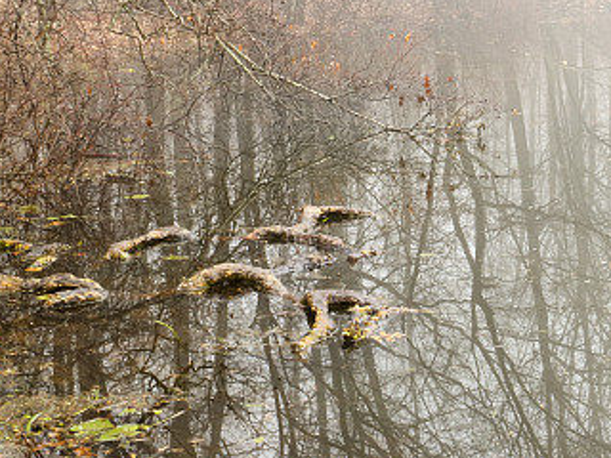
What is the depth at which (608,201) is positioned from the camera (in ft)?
26.3

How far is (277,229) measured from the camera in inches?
273

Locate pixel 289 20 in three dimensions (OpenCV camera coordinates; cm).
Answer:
(-21, -274, 1308)

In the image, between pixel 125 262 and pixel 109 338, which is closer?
pixel 109 338

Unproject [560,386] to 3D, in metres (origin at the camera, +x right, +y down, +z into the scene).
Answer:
(1.18, 0.73, 4.60)

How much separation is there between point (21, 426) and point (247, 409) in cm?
89

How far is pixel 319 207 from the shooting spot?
7662 millimetres

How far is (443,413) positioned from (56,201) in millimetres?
4639

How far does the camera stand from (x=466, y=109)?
478 inches

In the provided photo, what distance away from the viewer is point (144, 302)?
224 inches

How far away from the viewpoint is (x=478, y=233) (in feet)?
23.8

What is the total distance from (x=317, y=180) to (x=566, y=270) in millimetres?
3191

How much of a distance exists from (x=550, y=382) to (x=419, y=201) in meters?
3.70

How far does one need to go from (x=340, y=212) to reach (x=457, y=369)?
9.53 feet

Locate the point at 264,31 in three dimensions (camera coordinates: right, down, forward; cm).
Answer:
(-46, -222, 1123)

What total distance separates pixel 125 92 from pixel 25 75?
4925 mm

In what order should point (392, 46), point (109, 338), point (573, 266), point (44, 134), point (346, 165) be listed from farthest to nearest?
point (392, 46), point (346, 165), point (44, 134), point (573, 266), point (109, 338)

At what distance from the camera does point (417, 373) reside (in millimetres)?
4724

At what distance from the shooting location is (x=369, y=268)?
20.8 feet

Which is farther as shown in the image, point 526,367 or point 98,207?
point 98,207

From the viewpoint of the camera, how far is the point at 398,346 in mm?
5021

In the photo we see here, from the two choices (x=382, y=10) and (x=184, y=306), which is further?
(x=382, y=10)

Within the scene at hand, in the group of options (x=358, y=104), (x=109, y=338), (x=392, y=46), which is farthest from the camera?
(x=392, y=46)
